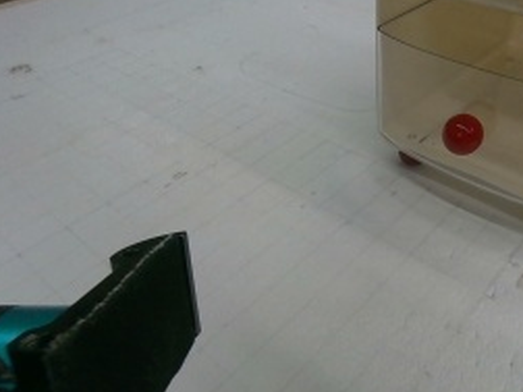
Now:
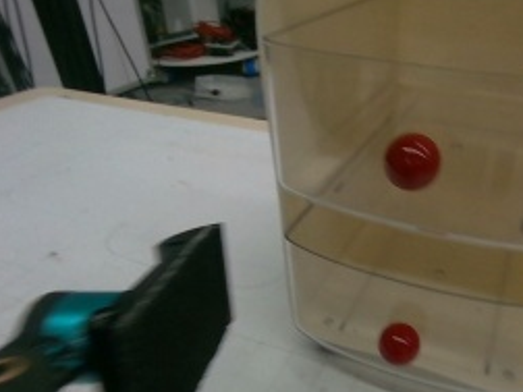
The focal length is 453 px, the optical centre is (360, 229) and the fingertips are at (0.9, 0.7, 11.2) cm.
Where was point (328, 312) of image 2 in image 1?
[414, 130]
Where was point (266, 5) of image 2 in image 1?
out of view
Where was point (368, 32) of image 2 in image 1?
out of view
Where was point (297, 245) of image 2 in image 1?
[388, 35]
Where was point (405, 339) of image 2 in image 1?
[469, 128]
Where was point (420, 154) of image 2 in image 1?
out of view
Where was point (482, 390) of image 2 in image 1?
out of view
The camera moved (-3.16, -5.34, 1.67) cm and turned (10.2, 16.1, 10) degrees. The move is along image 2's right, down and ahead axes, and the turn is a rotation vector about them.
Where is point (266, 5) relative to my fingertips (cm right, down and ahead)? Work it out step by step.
In image 1: out of view, so can't triangulate
Estimated depth: about 15.1 cm
Right of the camera = (x - centre x) * depth / focal length = (266 - 360) * 15.1 / 453 = -3.1 cm
Down from the camera = (y - centre y) * depth / focal length = (5 - 229) * 15.1 / 453 = -7.5 cm
Offset = (right, down, depth) - fingertips = (-3.1, -7.5, 15.1) - (0.9, 0.7, 11.2) = (-4.0, -8.2, 3.9) cm
Is that point where the fingertips would close? no
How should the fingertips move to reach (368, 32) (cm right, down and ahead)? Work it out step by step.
In image 1: out of view, so can't triangulate
Estimated depth: about 23.8 cm
Right of the camera: about 0.4 cm
Down from the camera: about -10.5 cm
Offset = (right, down, depth) - fingertips = (0.4, -10.5, 23.8) - (0.9, 0.7, 11.2) = (-0.5, -11.2, 12.6) cm
Is that point where the fingertips would close? no
